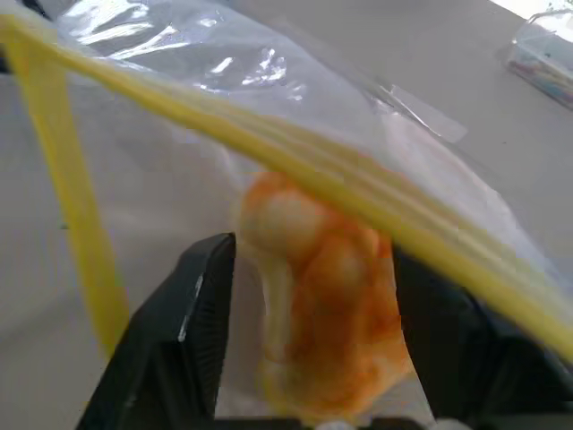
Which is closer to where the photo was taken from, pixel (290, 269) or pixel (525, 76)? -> Pixel (290, 269)
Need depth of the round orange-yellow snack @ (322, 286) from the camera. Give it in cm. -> Roughly 9.2 cm
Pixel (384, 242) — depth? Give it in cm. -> Roughly 9.7 cm
